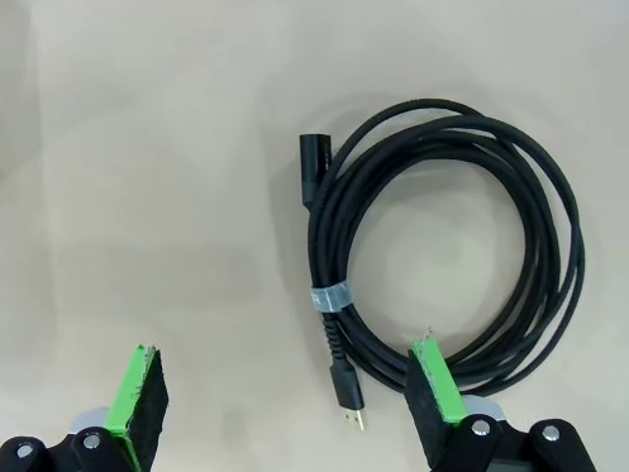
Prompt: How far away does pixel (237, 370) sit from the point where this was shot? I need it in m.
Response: About 0.215 m.

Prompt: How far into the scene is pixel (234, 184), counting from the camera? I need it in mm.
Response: It's 212 mm away.

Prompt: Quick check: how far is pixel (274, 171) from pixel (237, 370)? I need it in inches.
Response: ~3.8 in

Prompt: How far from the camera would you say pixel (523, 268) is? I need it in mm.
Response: 220 mm.

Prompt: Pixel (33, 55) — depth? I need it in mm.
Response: I'd say 202 mm.

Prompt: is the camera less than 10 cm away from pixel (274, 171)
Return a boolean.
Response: False

